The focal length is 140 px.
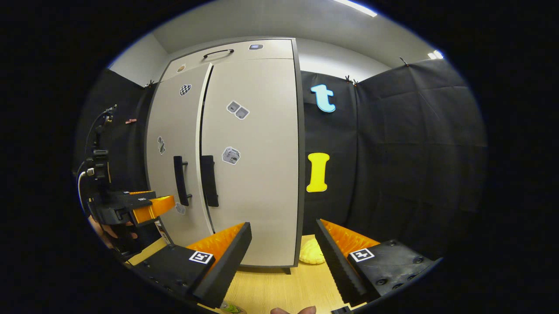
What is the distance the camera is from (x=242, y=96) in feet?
1.033

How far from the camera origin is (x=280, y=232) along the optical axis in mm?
357

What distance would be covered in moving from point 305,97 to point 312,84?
0.157 m

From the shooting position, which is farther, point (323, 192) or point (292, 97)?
point (323, 192)

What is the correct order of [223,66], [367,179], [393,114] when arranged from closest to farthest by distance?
[223,66] < [393,114] < [367,179]

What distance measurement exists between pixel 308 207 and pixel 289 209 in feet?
2.256

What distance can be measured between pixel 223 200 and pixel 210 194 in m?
0.044

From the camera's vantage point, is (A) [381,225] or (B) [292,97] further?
(A) [381,225]

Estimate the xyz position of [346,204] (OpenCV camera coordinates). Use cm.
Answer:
(54.8, 41.5, 102.4)

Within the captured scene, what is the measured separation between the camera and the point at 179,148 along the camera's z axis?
0.955ft

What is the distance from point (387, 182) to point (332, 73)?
1.091m

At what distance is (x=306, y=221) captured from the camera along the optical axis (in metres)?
0.984

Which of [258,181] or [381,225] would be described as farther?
[381,225]

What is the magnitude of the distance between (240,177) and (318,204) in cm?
82.3

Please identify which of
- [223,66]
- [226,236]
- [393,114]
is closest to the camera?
[226,236]

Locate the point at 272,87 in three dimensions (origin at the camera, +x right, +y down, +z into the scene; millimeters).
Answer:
(-21, -221, 323)

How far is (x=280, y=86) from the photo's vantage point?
1.071 ft

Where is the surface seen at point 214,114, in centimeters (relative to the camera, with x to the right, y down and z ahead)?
(-16.6, -13.3, 30.8)

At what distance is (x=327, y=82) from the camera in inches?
36.70

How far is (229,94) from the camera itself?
30.9cm

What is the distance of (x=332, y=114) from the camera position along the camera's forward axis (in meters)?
0.934

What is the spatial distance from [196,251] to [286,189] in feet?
0.973

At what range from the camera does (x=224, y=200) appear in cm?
32.9
